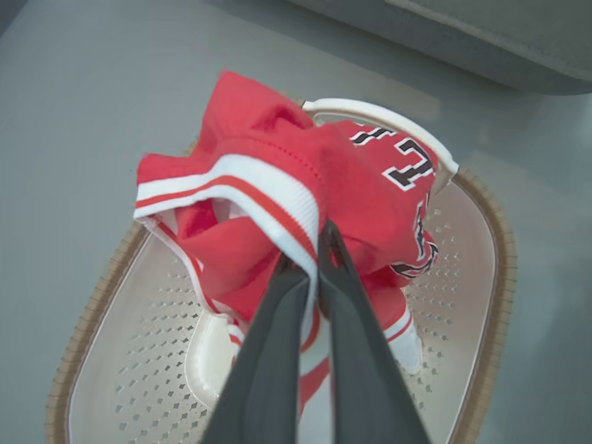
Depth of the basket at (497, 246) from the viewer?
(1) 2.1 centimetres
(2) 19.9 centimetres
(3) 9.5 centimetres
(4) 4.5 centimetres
(2) 19.9 centimetres
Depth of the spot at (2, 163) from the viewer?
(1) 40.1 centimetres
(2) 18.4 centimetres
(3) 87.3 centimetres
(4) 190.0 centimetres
(1) 40.1 centimetres
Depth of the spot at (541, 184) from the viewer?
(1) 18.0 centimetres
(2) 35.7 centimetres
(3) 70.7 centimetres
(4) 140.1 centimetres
(2) 35.7 centimetres
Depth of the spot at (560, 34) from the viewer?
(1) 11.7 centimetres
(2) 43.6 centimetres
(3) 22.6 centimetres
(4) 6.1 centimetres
(3) 22.6 centimetres
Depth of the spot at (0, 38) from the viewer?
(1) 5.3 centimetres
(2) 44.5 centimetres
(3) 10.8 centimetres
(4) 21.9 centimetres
(2) 44.5 centimetres
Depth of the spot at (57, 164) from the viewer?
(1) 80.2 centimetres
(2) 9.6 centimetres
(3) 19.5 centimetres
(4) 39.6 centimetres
(4) 39.6 centimetres
